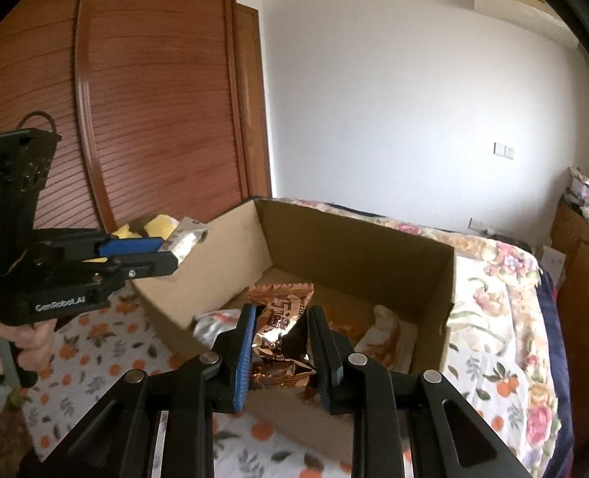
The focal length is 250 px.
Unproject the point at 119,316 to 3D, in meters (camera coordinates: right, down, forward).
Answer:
(-0.289, 0.128, 0.324)

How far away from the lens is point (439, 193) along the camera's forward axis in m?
1.62

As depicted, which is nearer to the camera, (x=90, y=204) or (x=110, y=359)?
(x=110, y=359)

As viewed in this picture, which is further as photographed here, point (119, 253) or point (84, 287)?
point (119, 253)

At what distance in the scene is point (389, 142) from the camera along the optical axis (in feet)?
5.46

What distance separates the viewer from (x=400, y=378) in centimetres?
7.1

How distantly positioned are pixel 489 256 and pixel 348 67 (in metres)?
1.59

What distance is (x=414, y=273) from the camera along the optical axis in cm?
29.0

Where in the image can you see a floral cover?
[503,286]

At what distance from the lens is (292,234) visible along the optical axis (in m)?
0.38

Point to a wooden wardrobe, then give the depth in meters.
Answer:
(147, 100), 0.660 meters

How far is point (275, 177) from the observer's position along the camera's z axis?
233.7 centimetres

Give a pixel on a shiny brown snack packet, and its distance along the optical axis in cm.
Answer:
(280, 323), 11.1 cm

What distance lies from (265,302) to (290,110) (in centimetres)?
214.8

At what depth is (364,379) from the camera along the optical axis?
6.8 cm

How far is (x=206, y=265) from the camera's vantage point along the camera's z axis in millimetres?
326

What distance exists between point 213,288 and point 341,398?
301 mm

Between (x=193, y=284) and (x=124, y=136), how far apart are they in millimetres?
667

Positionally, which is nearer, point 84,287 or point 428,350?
point 84,287

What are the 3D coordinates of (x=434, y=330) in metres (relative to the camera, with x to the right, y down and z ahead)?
(0.134, 0.084, 0.197)
